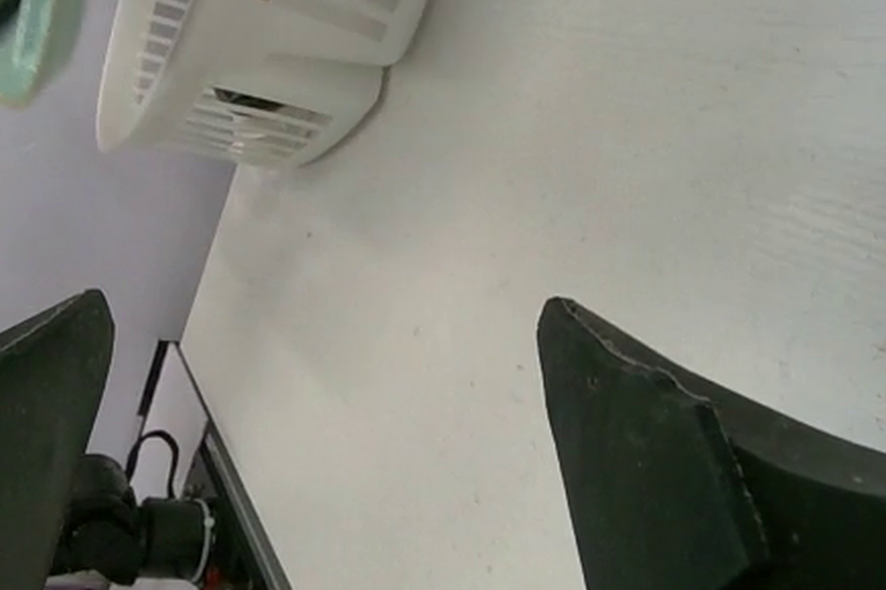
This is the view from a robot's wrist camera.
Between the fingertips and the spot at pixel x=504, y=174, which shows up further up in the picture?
the spot at pixel x=504, y=174

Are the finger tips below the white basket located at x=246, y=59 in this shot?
yes

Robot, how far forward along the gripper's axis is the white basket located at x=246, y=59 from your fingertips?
approx. 32.7 centimetres

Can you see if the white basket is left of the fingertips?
yes

